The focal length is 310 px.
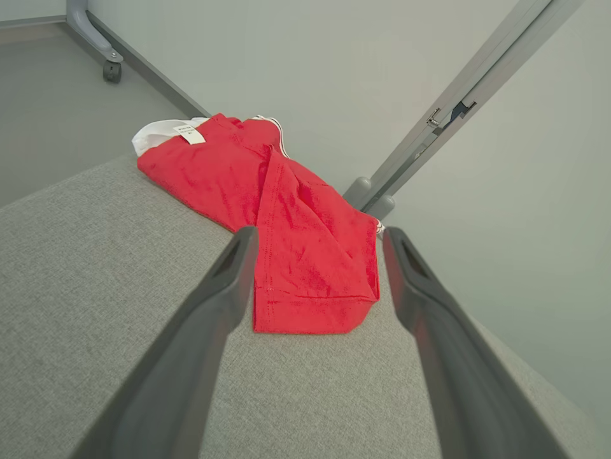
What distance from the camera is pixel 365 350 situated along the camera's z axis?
273 millimetres

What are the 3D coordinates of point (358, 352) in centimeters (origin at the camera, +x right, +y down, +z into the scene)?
(4.6, 10.6, 26.9)

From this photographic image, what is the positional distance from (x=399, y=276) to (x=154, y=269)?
22.9 cm

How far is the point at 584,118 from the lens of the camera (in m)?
0.42

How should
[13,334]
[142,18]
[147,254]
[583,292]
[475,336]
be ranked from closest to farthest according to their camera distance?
1. [475,336]
2. [13,334]
3. [147,254]
4. [583,292]
5. [142,18]

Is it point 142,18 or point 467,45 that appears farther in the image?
point 142,18

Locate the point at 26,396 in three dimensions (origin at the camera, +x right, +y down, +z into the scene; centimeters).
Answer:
(-17.2, 10.3, 18.6)

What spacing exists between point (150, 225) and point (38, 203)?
92 mm

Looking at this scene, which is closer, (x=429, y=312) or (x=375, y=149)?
(x=429, y=312)

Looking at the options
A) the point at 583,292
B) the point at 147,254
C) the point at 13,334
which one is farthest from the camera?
the point at 583,292

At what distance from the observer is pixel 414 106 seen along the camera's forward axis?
528 millimetres

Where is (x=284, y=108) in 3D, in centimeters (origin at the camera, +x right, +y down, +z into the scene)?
(-4.5, -26.1, 65.8)

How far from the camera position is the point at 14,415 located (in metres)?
0.18

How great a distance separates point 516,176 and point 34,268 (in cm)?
64.1

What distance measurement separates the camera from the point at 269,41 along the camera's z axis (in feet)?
1.93

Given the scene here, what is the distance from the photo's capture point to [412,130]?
557 mm

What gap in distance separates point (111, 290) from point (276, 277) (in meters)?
0.13

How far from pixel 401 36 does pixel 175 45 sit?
54.1 cm

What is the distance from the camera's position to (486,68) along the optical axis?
0.45 m

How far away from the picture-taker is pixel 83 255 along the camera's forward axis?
0.797ft

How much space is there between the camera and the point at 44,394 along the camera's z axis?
0.621 feet

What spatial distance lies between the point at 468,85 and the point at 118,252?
20.78 inches

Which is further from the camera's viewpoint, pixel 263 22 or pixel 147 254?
pixel 263 22
